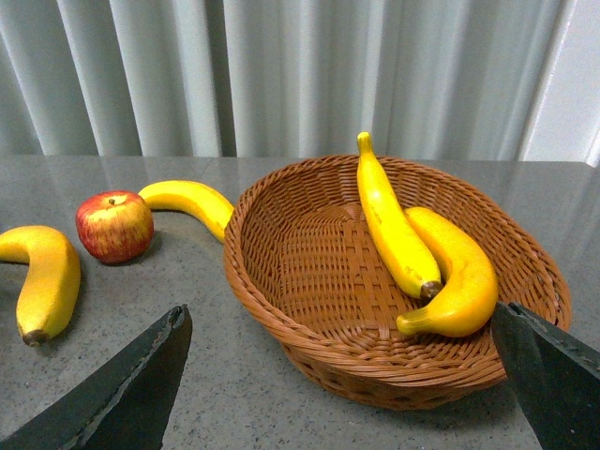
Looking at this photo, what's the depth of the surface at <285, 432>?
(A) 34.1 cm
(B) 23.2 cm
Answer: (B) 23.2 cm
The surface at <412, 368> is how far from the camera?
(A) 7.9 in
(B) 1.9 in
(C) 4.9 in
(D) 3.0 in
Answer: (A) 7.9 in
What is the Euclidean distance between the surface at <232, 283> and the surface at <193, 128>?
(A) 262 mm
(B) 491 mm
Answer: (B) 491 mm
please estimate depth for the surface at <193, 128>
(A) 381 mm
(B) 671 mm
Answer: (B) 671 mm
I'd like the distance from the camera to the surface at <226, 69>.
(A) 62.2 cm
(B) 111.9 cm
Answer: (A) 62.2 cm
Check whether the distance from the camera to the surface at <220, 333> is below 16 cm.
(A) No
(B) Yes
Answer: (A) No
